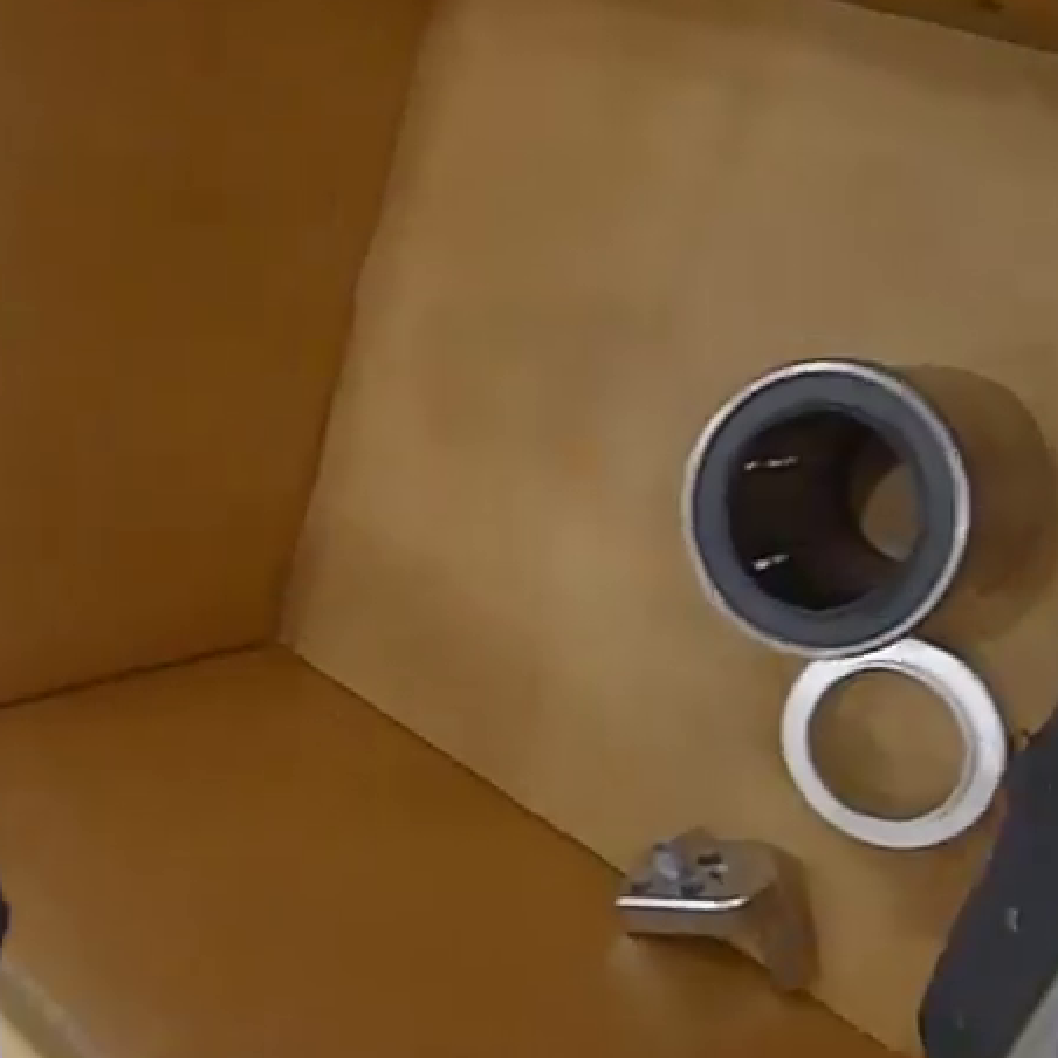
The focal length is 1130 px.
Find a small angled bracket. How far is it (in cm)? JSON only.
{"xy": [719, 902], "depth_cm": 27.5}
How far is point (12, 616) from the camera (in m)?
0.29
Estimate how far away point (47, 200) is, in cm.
24.1
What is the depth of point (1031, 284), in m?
0.23
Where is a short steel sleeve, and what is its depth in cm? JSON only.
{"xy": [825, 513], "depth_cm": 23.3}
